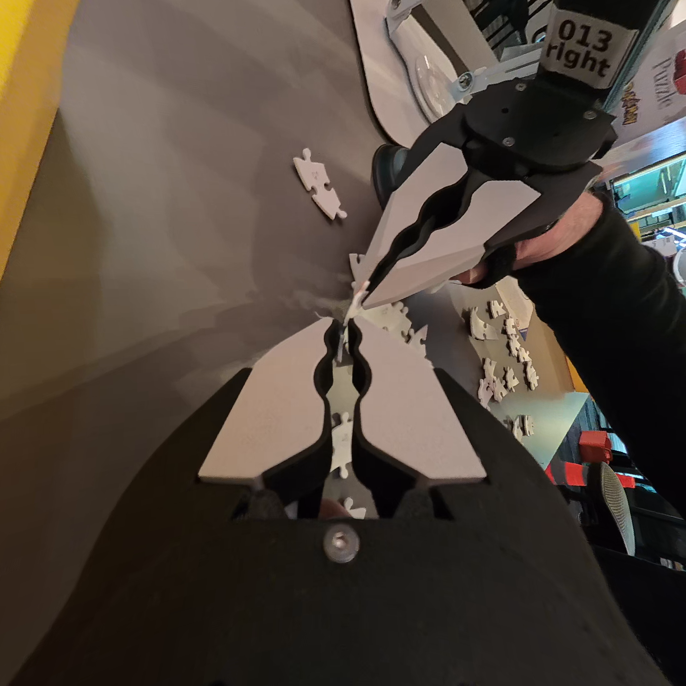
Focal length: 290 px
- If you measured from the camera, would the surface at (331, 69) or the surface at (223, 674) be closer?
A. the surface at (331, 69)
B. the surface at (223, 674)
- B.
- camera to the surface at (377, 218) distance pls
A. 45 cm
B. 23 cm
C. 6 cm
D. 11 cm
- B.
- I need the depth offset of the surface at (452, 5) relative to the surface at (283, 387), please.
A. 34 cm
B. 70 cm
C. 17 cm
- A.
- Find the distance between the surface at (319, 147) and the camera.
A. 19 cm
B. 39 cm
- A.
- what is distance between the surface at (512, 177) and the surface at (331, 69)
A. 11 cm
B. 16 cm
C. 8 cm
- B.
- Estimate depth: the surface at (512, 177).
A. 16 cm
B. 8 cm
- A.
